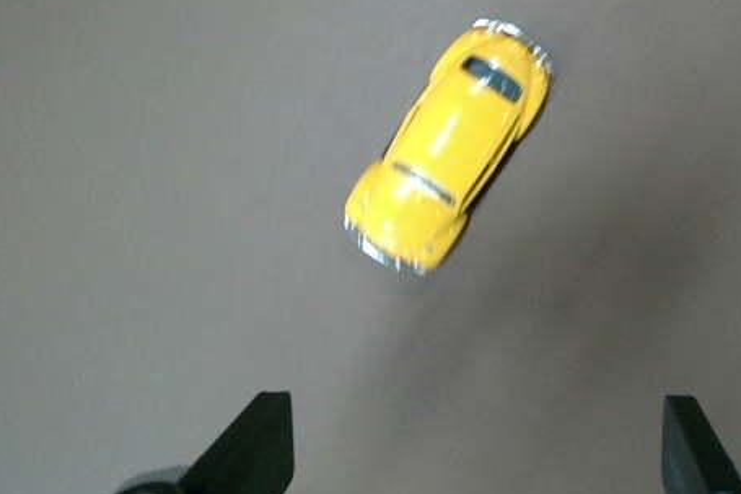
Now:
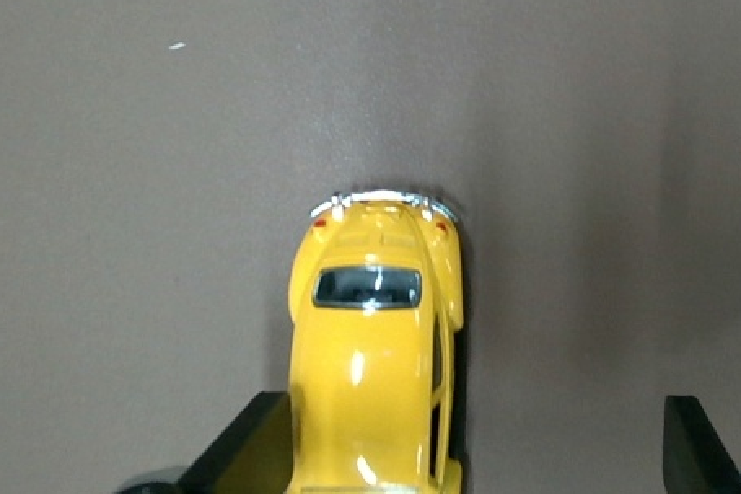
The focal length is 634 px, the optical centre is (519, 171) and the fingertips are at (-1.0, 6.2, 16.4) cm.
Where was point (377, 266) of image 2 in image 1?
[499, 67]
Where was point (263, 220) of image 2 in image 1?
[440, 7]
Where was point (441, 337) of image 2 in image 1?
[508, 138]
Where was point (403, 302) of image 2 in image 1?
[504, 98]
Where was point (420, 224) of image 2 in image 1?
[533, 65]
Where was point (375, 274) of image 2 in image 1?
[498, 73]
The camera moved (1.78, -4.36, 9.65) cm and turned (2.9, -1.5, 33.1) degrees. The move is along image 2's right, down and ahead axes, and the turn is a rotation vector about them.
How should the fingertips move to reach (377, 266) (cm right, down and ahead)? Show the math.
In image 1: (499, 67)
Lens distortion: small
With the camera's turn undone = (499, 67) rotated by (-2.9, 1.5, -33.1) degrees = (471, 121)
Parallax in y = 121 - 266 = -145 px
Pixels from centre = 121 - 171 = -50 px
Depth = (focal length × move down - pixels from centre × move ahead) / parallax = (634 × (-4.36) - (-50) × 9.65) / (-145) = (-2764.24 - (-482.5)) / (-145) = -2281.74 / (-145) = 15.7 cm
Right of the camera = (x - centre x) × depth / focal length = (377 - 519) × 15.7 / 634 = -3.5 cm
Down from the camera = (y - centre y) × depth / focal length = (266 - 171) × 15.7 / 634 = 2.4 cm
Offset = (right, down, depth) - fingertips = (-3.5, 2.4, 15.7) - (-1.0, 6.2, 16.4) = (-2.5, -3.8, -0.7) cm
Between the fingers? no
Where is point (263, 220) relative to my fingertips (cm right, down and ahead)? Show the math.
In image 1: (440, 7)
Lens distortion: small
With the camera's turn undone = (440, 7) rotated by (-2.9, 1.5, -33.1) degrees = (390, 104)
Parallax in x = 390 - 263 = 127 px
Pixels from centre = 390 - 519 = -129 px
Depth = (focal length × move right - pixels from centre × move ahead) / parallax = (634 × 1.78 - (-129) × 9.65) / 127 = (1128.52 - (-1244.85)) / 127 = 2373.37 / 127 = 18.7 cm
Right of the camera = (x - centre x) × depth / focal length = (263 - 519) × 18.7 / 634 = -7.6 cm
Down from the camera = (y - centre y) × depth / focal length = (220 - 171) × 18.7 / 634 = 1.4 cm
Offset = (right, down, depth) - fingertips = (-7.6, 1.4, 18.7) - (-1.0, 6.2, 16.4) = (-6.6, -4.8, 2.3) cm
Between the fingers? no
